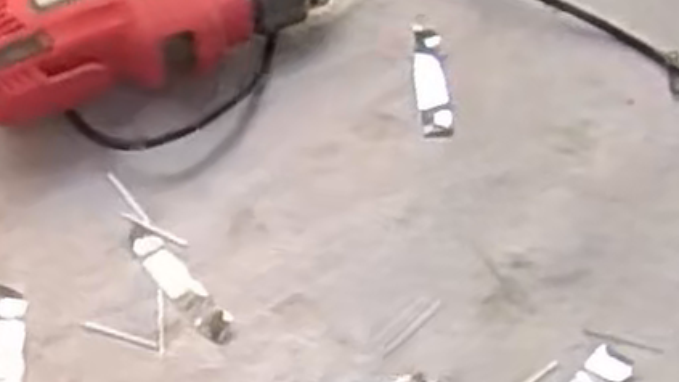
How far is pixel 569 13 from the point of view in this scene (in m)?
0.805

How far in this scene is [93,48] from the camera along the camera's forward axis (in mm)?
715

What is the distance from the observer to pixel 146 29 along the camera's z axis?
723mm

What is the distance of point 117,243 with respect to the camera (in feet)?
2.328

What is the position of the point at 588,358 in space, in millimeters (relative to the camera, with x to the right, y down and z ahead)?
(137, 92, 680)

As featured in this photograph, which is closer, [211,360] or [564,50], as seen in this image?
[211,360]

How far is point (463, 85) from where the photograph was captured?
0.777 metres

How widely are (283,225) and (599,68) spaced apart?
0.766 feet

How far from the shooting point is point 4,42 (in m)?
0.712

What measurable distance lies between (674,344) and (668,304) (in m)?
0.025

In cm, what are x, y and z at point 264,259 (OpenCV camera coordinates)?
(-4.3, 3.9, 69.9)

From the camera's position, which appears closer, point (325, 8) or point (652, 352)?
point (652, 352)

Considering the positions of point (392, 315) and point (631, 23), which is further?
point (631, 23)

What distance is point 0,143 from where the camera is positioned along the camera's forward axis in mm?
749

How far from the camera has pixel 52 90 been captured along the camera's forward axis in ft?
2.300

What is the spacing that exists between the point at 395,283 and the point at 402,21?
19.5 centimetres

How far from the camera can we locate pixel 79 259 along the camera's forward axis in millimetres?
701

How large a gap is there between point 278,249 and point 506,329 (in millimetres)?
136

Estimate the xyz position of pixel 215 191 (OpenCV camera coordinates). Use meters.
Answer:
(-0.073, 0.000, 0.726)

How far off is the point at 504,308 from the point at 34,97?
29.2cm

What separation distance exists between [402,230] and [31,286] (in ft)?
0.701
